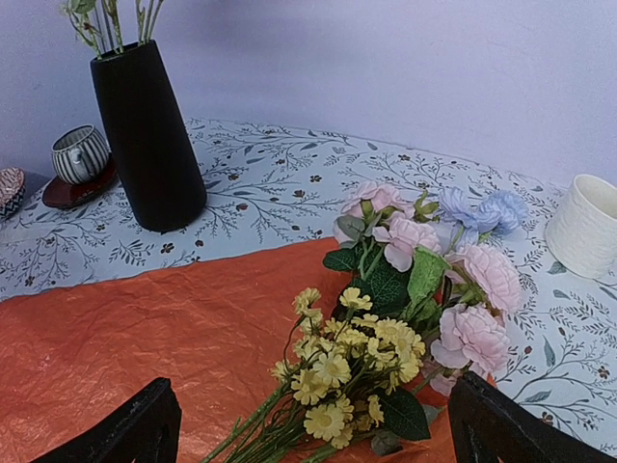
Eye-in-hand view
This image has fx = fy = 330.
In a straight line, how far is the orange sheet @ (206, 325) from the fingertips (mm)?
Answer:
208 mm
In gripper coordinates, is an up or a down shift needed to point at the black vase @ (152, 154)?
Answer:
up
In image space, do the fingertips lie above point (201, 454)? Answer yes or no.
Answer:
yes
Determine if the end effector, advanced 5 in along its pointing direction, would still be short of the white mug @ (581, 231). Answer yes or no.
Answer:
yes
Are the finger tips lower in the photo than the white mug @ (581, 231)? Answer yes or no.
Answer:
yes
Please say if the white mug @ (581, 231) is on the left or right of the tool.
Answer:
right
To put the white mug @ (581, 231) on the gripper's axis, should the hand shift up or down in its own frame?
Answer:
down
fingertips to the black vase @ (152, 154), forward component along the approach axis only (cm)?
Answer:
25 cm
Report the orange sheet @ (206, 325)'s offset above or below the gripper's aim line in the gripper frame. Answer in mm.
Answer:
down by 108 mm
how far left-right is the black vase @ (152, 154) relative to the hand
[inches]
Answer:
left by 6 in
